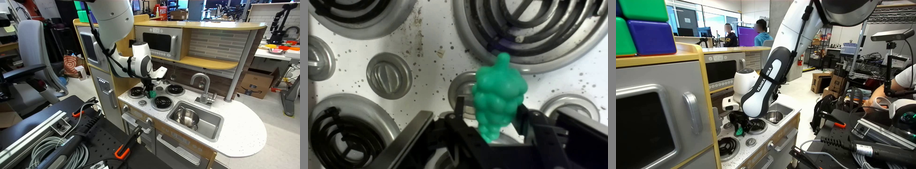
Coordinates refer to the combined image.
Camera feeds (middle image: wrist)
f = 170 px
Which is the more faraway one, the point at (383,41) or the green grape toy near (500,89)? Return JSON.
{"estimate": "point at (383,41)"}
Which is the more faraway one, the point at (393,54) or the point at (587,127)? Return JSON.
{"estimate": "point at (393,54)"}
Which is the more faraway one, the point at (503,42) or the point at (391,95)? Return JSON.
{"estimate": "point at (391,95)"}
The point at (578,11) is how far from the camera? [centimeters] Return JSON.
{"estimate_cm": 14.2}
Along the viewing direction, how far away is the point at (475,79)? [centimeters] Return JSON.
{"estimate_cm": 17.6}
Could you work out the distance between the green grape toy near (500,89) and the point at (578,11)? [centimeters] Return JSON.
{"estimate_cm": 9.5}
